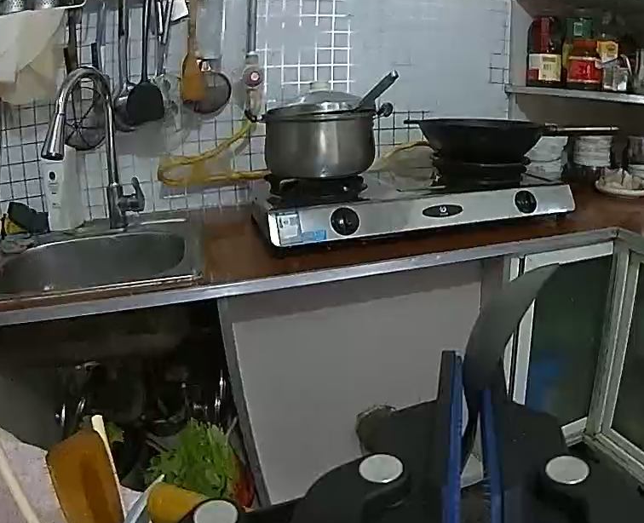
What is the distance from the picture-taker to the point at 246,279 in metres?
0.902

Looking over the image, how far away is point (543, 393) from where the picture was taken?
1207mm

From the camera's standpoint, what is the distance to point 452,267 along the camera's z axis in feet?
3.551

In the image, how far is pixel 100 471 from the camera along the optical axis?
0.222 metres

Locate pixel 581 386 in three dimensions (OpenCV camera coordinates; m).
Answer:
(0.667, 0.340, 1.241)

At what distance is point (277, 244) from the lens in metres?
0.958

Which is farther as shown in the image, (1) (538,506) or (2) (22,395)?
(2) (22,395)

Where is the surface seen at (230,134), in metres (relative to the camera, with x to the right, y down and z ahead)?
(-0.253, -0.329, 1.362)

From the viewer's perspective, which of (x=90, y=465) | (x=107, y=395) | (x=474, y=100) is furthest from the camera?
(x=474, y=100)

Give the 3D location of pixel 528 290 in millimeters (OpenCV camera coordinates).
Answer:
(48, 7, 118)

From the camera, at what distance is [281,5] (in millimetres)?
1291

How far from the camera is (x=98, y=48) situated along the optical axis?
1.182 metres

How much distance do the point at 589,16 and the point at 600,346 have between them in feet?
3.305

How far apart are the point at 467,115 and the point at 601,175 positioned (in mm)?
465

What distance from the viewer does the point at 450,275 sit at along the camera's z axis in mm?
1086

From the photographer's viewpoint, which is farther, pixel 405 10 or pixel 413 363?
pixel 405 10

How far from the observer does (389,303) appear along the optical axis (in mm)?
1066

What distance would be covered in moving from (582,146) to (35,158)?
1631 mm

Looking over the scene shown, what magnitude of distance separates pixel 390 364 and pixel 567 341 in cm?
45.1

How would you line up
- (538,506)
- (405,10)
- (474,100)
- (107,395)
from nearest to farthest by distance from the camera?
(538,506)
(107,395)
(405,10)
(474,100)

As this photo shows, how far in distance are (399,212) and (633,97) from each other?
0.798m

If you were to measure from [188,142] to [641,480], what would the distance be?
1461 millimetres

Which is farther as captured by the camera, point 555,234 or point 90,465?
point 555,234
